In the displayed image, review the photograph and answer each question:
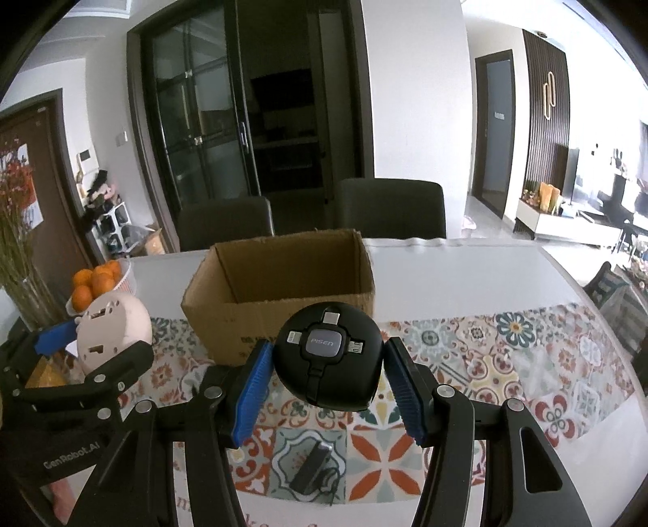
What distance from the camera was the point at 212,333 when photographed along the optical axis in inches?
11.40

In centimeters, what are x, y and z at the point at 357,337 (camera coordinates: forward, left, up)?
(11.2, -1.3, -2.7)

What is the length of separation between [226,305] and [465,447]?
259 mm

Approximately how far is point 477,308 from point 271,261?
39.0cm

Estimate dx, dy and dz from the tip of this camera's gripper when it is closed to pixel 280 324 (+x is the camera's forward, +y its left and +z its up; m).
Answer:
(0.150, 0.055, -0.015)

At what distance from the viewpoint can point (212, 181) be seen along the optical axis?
1500 mm

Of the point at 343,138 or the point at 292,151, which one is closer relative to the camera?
the point at 343,138

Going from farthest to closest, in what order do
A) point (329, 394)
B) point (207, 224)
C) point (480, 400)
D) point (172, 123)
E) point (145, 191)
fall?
point (145, 191) → point (172, 123) → point (207, 224) → point (480, 400) → point (329, 394)

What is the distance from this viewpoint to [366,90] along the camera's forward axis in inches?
40.25

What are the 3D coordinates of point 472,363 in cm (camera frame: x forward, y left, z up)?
(32.8, -22.7, -13.1)

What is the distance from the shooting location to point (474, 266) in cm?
52.4

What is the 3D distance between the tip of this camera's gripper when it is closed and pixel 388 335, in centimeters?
29.1

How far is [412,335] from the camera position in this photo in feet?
1.278

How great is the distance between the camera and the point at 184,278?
58.8 centimetres

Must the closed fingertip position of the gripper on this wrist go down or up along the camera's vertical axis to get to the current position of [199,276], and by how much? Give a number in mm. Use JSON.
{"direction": "up", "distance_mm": 41}

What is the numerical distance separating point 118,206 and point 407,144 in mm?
2071

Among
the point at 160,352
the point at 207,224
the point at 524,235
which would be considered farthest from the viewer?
the point at 524,235

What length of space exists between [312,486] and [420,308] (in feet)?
1.141

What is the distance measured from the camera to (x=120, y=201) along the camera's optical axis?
1387mm

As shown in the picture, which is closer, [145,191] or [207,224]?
[207,224]

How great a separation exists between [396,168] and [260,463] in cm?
143.5

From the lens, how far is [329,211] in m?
1.723

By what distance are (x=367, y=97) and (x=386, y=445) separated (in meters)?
1.410

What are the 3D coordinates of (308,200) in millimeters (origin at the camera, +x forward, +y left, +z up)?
(2947, 236, 961)

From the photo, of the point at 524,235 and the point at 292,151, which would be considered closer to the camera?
the point at 524,235

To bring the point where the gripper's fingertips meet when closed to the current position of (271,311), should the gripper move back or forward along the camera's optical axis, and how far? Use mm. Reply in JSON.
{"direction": "forward", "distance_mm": 137}

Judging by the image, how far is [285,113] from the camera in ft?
8.030
